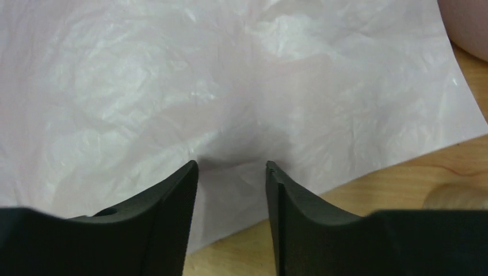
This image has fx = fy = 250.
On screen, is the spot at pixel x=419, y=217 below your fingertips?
yes
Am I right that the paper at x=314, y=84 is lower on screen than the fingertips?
no
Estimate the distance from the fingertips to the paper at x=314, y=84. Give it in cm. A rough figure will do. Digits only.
7
